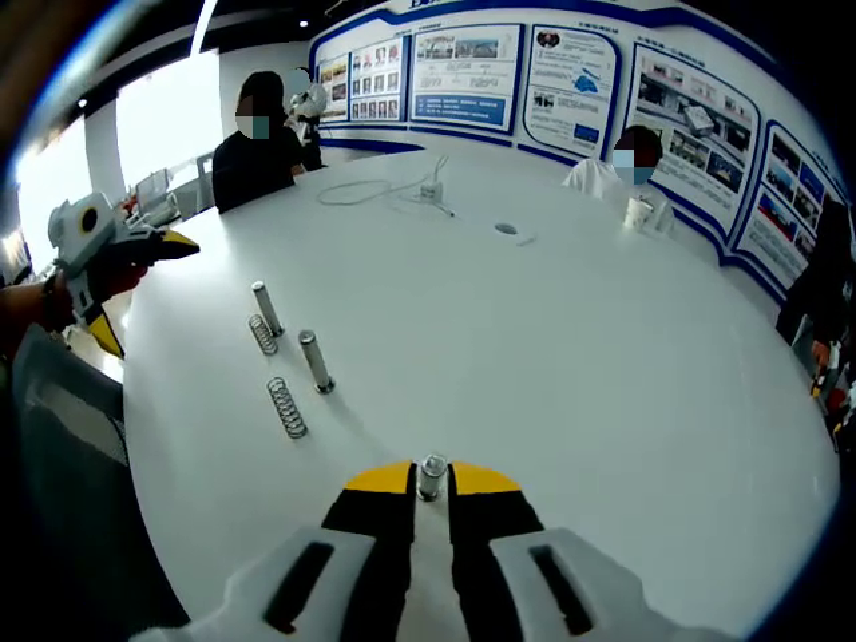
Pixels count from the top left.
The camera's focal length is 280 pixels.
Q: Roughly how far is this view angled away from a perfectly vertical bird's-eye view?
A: 47°
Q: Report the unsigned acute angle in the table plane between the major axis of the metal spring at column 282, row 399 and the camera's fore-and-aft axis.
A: 41°
